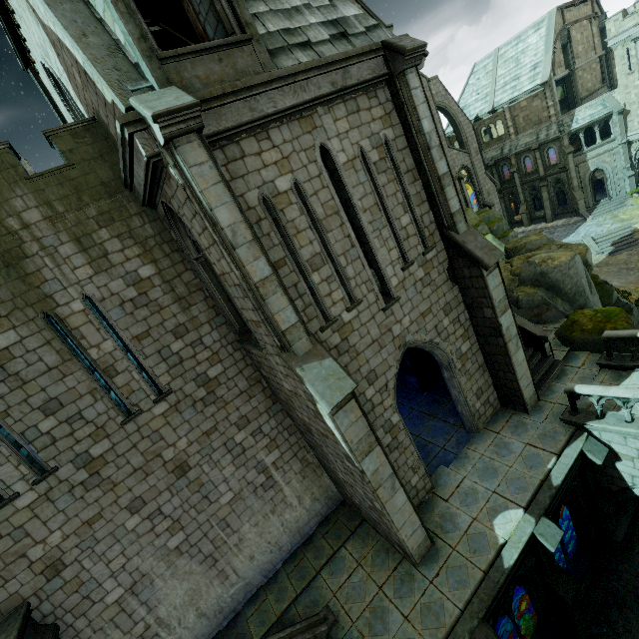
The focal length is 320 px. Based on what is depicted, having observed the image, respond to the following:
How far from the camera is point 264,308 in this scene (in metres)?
7.11

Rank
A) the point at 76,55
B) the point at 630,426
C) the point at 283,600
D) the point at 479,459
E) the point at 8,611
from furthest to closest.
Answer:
1. the point at 479,459
2. the point at 283,600
3. the point at 630,426
4. the point at 8,611
5. the point at 76,55

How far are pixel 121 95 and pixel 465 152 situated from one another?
36.8 metres

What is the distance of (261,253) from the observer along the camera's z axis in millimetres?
6863

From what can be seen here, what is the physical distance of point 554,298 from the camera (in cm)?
1611

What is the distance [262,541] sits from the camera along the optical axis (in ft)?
35.2

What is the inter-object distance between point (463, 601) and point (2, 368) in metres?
12.7

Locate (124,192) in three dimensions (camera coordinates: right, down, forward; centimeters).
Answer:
(-542, -354, 888)

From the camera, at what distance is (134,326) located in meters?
9.16

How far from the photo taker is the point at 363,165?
28.6 feet

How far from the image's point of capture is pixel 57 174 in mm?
8125

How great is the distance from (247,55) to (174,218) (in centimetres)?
419

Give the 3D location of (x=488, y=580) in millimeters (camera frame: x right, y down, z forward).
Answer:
(4300, 6633, 8117)

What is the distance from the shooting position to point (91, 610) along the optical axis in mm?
8609

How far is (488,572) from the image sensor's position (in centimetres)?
825

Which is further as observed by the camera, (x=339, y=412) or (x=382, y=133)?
(x=382, y=133)

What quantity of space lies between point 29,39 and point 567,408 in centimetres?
2044

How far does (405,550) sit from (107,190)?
12.8m

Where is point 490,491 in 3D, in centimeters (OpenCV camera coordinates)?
(535, 538, 998)

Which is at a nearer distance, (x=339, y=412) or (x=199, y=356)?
(x=339, y=412)

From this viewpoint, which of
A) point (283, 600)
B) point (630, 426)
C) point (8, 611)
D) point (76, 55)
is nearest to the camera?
point (76, 55)

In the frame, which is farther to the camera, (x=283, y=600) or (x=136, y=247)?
(x=283, y=600)

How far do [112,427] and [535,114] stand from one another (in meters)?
47.6
